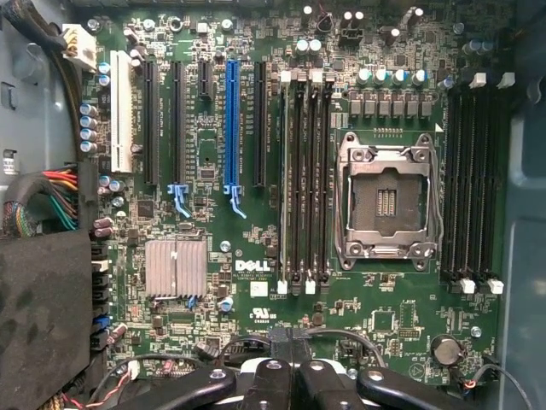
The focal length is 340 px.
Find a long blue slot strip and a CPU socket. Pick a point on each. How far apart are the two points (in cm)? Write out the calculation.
Long blue slot strip: pixel (232, 188), depth ≈ 24.3 cm
CPU socket: pixel (387, 191), depth ≈ 25.2 cm
Gap in the image plane ≈ 11.5 cm
Depth gap = 25.2 - 24.3 = 0.9 cm
Total distance = sqrt(gap in the image plane^2 + depth gap^2) = sqrt(11.5^2 + 0.9^2) = 11.5 cm
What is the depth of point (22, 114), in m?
0.21
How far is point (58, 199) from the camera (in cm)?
21.8
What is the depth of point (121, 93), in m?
0.24
